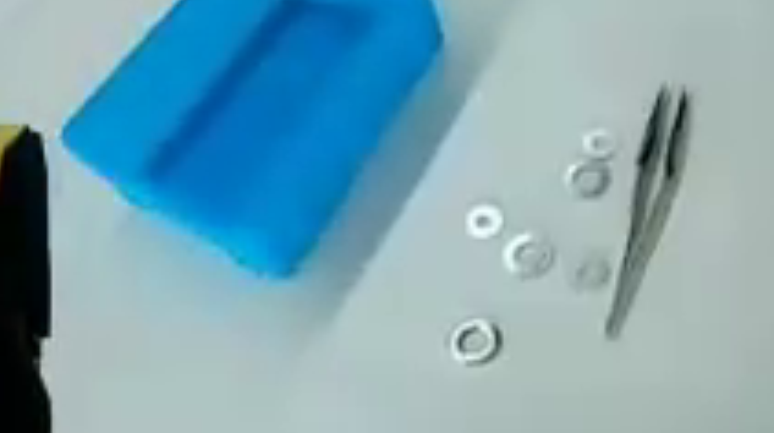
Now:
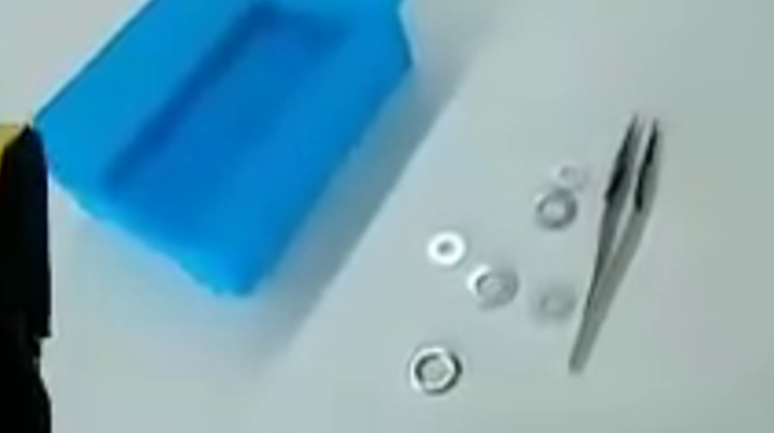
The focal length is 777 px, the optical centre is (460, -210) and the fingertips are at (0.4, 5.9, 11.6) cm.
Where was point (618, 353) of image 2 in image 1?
[653, 320]
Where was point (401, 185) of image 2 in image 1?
[437, 161]
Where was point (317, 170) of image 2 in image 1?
[353, 152]
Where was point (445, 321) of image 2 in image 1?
[485, 292]
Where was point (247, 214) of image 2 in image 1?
[287, 198]
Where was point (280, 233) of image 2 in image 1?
[320, 214]
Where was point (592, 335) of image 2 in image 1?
[627, 302]
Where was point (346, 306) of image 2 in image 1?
[387, 281]
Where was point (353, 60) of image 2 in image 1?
[385, 43]
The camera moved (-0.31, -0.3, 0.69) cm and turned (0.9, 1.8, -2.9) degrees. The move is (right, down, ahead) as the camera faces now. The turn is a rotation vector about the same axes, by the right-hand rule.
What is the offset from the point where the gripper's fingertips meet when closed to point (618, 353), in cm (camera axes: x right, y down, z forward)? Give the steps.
Same point in image 1: (653, 320)
Lens distortion: significant, but it mostly cancels in the depth
Without the rotation = (653, 320) rotated by (-0.9, -1.8, 2.9) degrees = (602, 343)
Parallax in x = 602 − 618 = -16 px
Pixels from centre = 602 − 460 = 142 px
Depth = (focal length × move right − pixels from centre × move ahead) ÷ parallax = (777 × (-0.31) − 142 × 0.69) ÷ (-16) = (-240.87 − 97.98) ÷ (-16) = -338.85 ÷ (-16) = 21.2 cm
Right of the camera ≈ 5.5 cm
Down from the camera ≈ 19.4 cm
From the fingertips = (right, down, depth) − fingertips = (5.5, 19.4, 21.2) − (0.4, 5.9, 11.6) = (5.1, 13.5, 9.6) cm
Would the fingertips close on that exact spot? no
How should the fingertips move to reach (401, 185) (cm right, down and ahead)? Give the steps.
Same point in image 1: (437, 161)
Lens distortion: too large to triangulate
Estimated depth ≈ 30.6 cm
Right of the camera ≈ -2.5 cm
Down from the camera ≈ 17.1 cm
From the fingertips = (right, down, depth) − fingertips = (-2.5, 17.1, 30.6) − (0.4, 5.9, 11.6) = (-2.9, 11.2, 19.0) cm
Would the fingertips close on that exact spot? no
